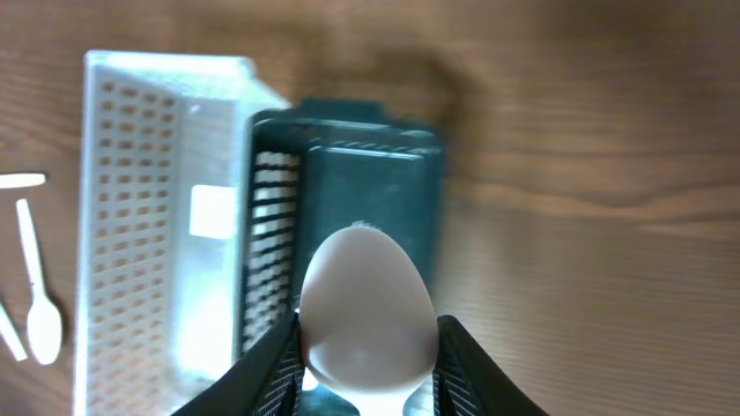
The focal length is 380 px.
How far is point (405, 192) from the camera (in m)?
0.303
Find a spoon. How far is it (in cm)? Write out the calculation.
Pixel: (368, 319)
Edge pixels: (300, 321), (435, 321)
Apparent size = 435 − 300 = 135 px
Real size ≈ 3.4 cm
Distance = focal length × real size / apparent size = 380 × 3.4 / 135 = 9.6 cm
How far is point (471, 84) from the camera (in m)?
0.291
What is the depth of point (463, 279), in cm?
30.4
